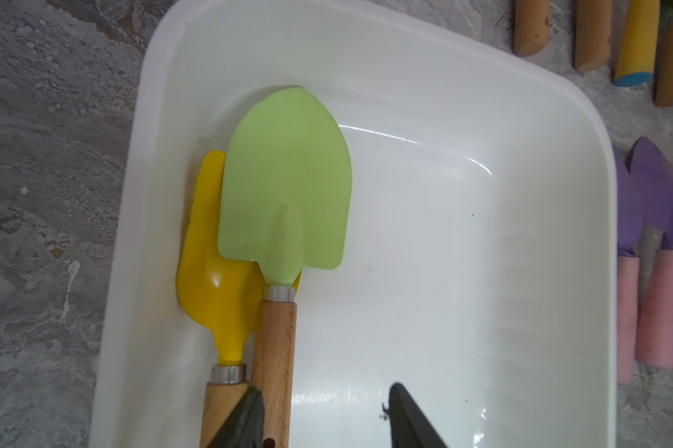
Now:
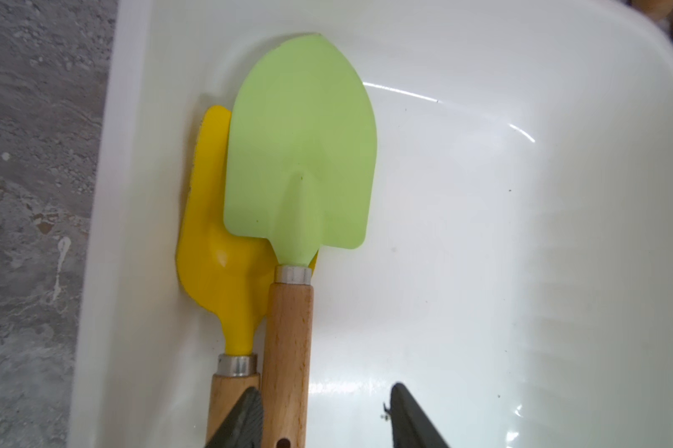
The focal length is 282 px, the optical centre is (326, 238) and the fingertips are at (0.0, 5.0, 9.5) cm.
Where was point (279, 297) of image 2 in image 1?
[266, 313]
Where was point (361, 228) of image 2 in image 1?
[338, 251]
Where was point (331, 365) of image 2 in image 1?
[313, 373]
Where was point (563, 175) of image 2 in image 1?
[516, 204]
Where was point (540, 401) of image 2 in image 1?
[501, 405]
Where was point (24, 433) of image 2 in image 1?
[32, 440]
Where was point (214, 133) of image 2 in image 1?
[210, 174]
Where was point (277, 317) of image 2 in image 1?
[264, 330]
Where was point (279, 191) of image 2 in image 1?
[266, 220]
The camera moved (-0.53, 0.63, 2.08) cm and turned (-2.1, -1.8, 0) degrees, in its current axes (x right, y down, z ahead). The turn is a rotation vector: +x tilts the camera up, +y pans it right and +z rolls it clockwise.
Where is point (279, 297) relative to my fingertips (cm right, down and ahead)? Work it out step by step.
Match in image 1: (266, 313)
Lens distortion: small
With the camera's turn undone = (266, 313) rotated by (2.1, 1.8, 0) degrees = (276, 302)
Shift in y = 302 - 297 = 5 px, too small to triangulate
Depth: about 12.9 cm
Right of the camera: about -2.1 cm
Down from the camera: about 2.5 cm
From the fingertips = (right, down, depth) - fingertips = (-2.1, 2.5, 12.9) - (0.0, 5.0, 9.5) = (-2.1, -2.5, 3.4) cm
Would closing now pinch that exact spot? no
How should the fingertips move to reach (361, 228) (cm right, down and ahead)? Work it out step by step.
Match in image 1: (338, 251)
Lens distortion: small
With the camera's turn undone = (338, 251) rotated by (2.1, 1.8, 0) degrees = (347, 241)
Shift in x = 347 - 361 = -14 px
Pixels from centre = 347 - 326 = 21 px
Depth = (focal length * move right - pixels from centre * move ahead) / shift = (282 * (-0.53) - 21 * 2.08) / (-14) = (-149.46 - 43.68) / (-14) = -193.14 / (-14) = 13.8 cm
Right of the camera = (x - centre x) * depth / focal length = (361 - 326) * 13.8 / 282 = 1.7 cm
Down from the camera = (y - centre y) * depth / focal length = (228 - 238) * 13.8 / 282 = -0.5 cm
From the fingertips = (right, down, depth) - fingertips = (1.7, -0.5, 13.8) - (0.0, 5.0, 9.5) = (1.7, -5.5, 4.3) cm
Would closing now pinch that exact spot? no
